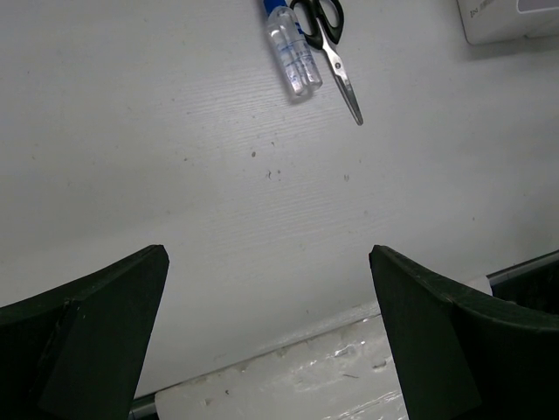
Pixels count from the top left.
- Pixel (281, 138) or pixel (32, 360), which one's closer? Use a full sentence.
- Checking pixel (32, 360) against pixel (281, 138), the one with less depth is pixel (32, 360).
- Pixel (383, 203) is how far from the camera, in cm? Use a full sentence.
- The depth of pixel (383, 203) is 39.9 centimetres.
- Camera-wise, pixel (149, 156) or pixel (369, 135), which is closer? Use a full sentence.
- In this photo, of pixel (149, 156) and pixel (369, 135), the one closer to the camera is pixel (149, 156).
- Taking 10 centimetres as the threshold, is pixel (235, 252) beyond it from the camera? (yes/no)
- Yes
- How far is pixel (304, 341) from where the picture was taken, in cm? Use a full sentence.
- Pixel (304, 341) sits 36.8 centimetres from the camera.
